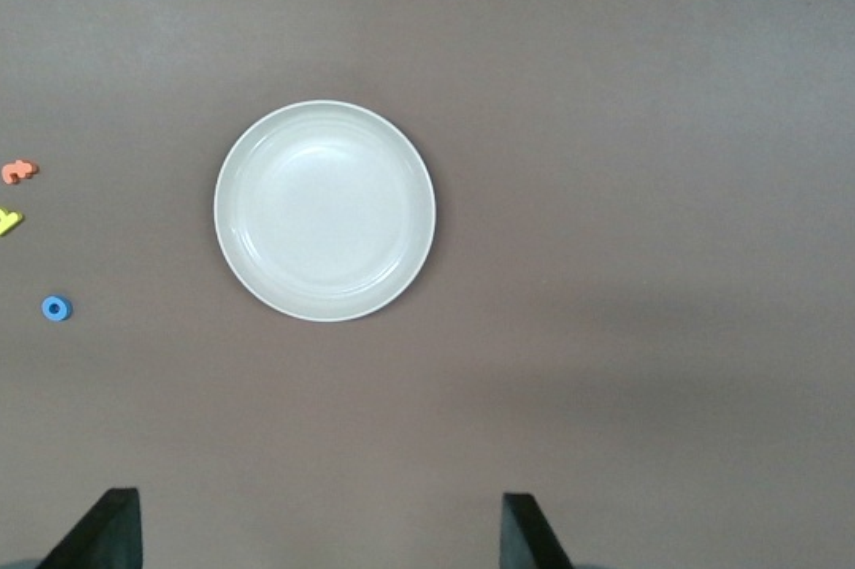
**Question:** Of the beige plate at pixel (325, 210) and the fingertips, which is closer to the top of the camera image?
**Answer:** the beige plate at pixel (325, 210)

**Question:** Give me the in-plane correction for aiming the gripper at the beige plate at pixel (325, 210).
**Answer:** left 23 mm, then up 80 mm

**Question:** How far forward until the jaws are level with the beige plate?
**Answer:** ~418 mm

